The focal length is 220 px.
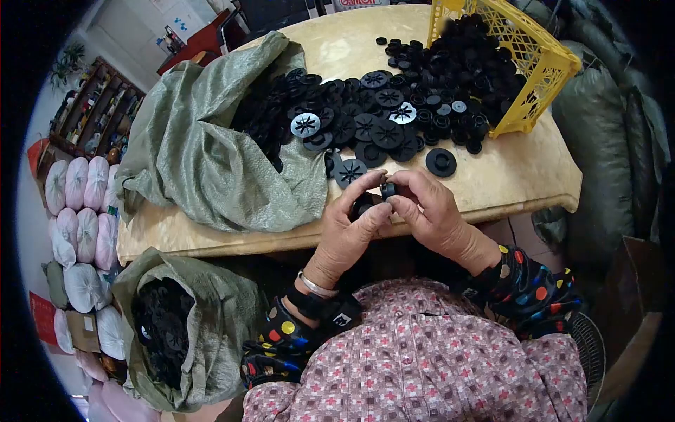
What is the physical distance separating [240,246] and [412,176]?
32.2cm

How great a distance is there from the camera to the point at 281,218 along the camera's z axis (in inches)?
13.09

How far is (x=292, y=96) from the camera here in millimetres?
380

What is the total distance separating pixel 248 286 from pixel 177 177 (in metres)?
0.30

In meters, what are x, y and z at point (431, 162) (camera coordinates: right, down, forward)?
(0.132, -0.086, 0.319)

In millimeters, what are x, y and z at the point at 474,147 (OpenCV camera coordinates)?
(216, -118, 313)

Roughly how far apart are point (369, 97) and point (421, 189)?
0.23m

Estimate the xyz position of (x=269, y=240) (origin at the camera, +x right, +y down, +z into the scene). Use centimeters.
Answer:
(-13.6, 4.0, 35.5)

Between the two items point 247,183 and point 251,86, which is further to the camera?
point 251,86

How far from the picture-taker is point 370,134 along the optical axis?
33.1cm

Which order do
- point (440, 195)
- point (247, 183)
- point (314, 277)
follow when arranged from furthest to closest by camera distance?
1. point (247, 183)
2. point (314, 277)
3. point (440, 195)

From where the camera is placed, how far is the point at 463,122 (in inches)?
12.25

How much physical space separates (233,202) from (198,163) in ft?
0.61

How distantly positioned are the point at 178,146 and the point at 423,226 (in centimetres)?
57.0

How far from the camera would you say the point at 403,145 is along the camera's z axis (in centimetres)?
32.6

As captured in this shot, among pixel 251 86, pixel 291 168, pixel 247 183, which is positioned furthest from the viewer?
pixel 251 86

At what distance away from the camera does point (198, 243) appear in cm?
39.0

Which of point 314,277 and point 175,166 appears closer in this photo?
point 314,277

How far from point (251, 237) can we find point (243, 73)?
1.135 ft

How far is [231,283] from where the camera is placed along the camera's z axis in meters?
0.38

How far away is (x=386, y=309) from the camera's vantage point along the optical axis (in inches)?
12.00

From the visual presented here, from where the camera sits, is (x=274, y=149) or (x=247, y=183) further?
(x=274, y=149)

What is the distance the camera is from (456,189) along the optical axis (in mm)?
313
